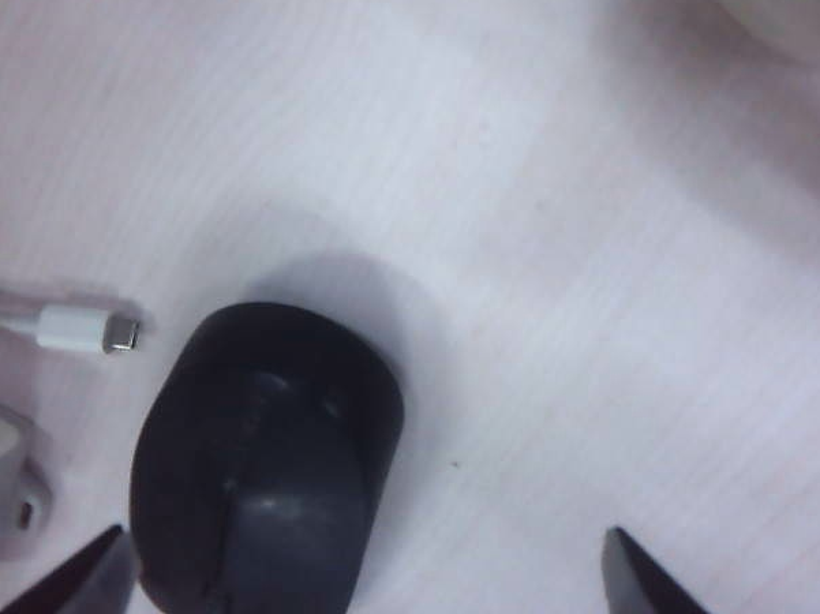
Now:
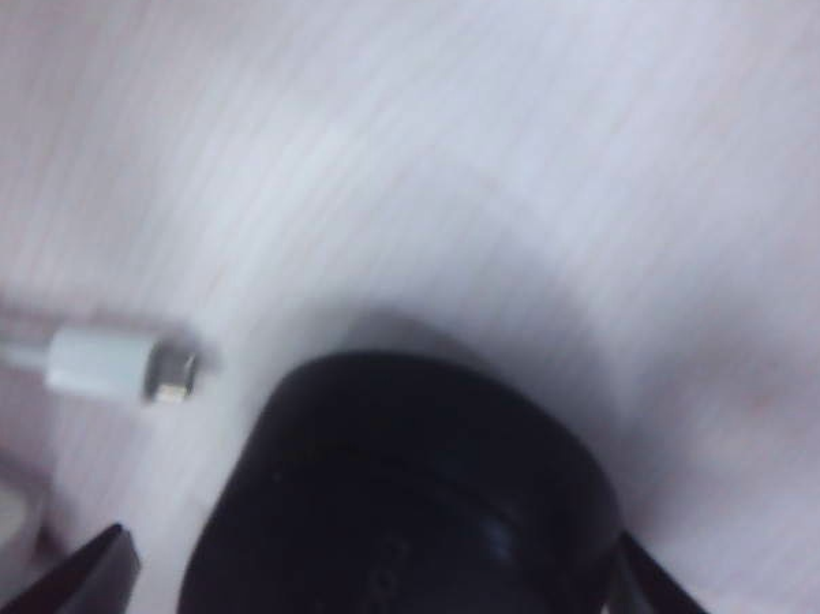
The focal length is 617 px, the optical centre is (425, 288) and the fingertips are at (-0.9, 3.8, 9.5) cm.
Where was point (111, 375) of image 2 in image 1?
[82, 335]
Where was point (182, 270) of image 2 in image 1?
[129, 266]
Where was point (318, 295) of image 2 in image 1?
[219, 277]
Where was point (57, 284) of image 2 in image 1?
[44, 277]
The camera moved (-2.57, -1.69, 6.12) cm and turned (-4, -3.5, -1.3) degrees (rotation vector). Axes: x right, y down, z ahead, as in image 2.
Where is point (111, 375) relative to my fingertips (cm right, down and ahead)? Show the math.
Match in image 1: (82, 335)
Lens distortion: small
Without the rotation = (82, 335) rotated by (4, 3.5, 1.3) degrees = (130, 284)
Parallax in y = 284 - 375 = -91 px
Pixels from centre = 284 - 288 = -4 px
Depth = (focal length * move down - pixels from centre * move ahead) / parallax = (617 * (-1.69) - (-4) * 6.12) / (-91) = (-1042.73 - (-24.48)) / (-91) = -1018.25 / (-91) = 11.2 cm
Right of the camera = (x - centre x) * depth / focal length = (111 - 425) * 11.2 / 617 = -5.7 cm
Down from the camera = (y - centre y) * depth / focal length = (375 - 288) * 11.2 / 617 = 1.6 cm
From the fingertips = (right, down, depth) - fingertips = (-5.7, 1.6, 11.2) - (-0.9, 3.8, 9.5) = (-4.8, -2.2, 1.7) cm
If I closed now, would that point be between the fingertips? no
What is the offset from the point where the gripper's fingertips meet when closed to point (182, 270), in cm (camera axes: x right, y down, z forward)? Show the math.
Match in image 1: (129, 266)
Lens distortion: small
Without the rotation = (129, 266) rotated by (4, 3.5, 1.3) degrees = (174, 218)
Parallax in y = 218 - 270 = -52 px
Pixels from centre = 218 - 288 = -70 px
Depth = (focal length * move down - pixels from centre * move ahead) / parallax = (617 * (-1.69) - (-70) * 6.12) / (-52) = (-1042.73 - (-428.4)) / (-52) = -614.33 / (-52) = 11.8 cm
Right of the camera = (x - centre x) * depth / focal length = (182 - 425) * 11.8 / 617 = -4.6 cm
Down from the camera = (y - centre y) * depth / focal length = (270 - 288) * 11.8 / 617 = -0.3 cm
From the fingertips = (right, down, depth) - fingertips = (-4.6, -0.3, 11.8) - (-0.9, 3.8, 9.5) = (-3.7, -4.1, 2.3) cm
If I closed now, would that point be between the fingertips? no
